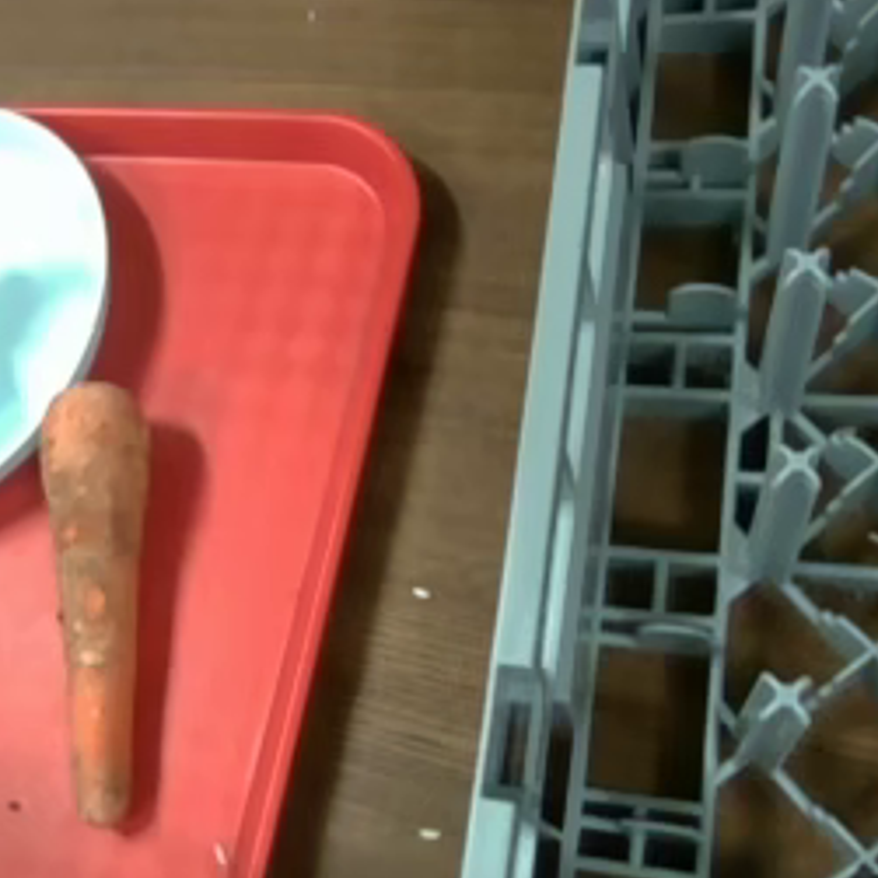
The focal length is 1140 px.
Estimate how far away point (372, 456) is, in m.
0.39
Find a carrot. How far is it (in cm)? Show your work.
Pixel: (92, 428)
Opposite edges: (96, 383), (96, 823)
Size in the image = 823 - 383 = 440 px
Actual size ≈ 14.3 cm
Distance = focal length * actual size / size in the image = 1140 * 14.3 / 440 = 37.0 cm
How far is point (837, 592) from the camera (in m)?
0.32
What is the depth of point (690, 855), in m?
0.31
